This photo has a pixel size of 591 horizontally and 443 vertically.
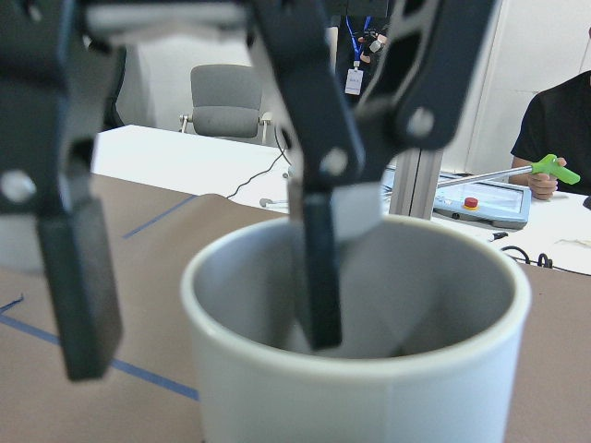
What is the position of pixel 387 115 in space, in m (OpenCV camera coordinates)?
(0.020, -0.023, 0.092)

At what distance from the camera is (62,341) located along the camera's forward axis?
0.293ft

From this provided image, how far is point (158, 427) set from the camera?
35.7 cm

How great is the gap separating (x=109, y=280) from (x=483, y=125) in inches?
98.85

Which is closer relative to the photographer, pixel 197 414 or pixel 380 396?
pixel 380 396

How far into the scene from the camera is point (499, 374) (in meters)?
0.087

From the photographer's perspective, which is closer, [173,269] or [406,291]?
[406,291]

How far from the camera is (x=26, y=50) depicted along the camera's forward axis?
71mm

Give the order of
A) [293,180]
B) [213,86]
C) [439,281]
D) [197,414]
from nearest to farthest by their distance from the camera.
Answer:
[293,180] < [439,281] < [197,414] < [213,86]

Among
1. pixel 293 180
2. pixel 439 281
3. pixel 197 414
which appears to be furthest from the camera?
pixel 197 414

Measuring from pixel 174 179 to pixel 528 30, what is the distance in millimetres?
1909

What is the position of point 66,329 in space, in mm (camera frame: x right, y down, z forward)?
(-48, 23, 88)

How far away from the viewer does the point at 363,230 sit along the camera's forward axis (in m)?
0.102

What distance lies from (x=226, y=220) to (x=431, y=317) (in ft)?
1.976

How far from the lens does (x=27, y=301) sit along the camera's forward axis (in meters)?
0.505

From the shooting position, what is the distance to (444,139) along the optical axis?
0.094 meters

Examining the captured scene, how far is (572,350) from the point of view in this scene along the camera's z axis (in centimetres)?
46.6

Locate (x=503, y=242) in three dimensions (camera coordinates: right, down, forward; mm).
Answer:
(435, 47, 897)

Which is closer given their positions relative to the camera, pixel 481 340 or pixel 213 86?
pixel 481 340

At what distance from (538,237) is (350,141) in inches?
38.75

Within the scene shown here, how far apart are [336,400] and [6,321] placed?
1.697 feet

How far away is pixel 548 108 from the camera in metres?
1.350

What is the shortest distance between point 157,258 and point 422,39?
56.8cm
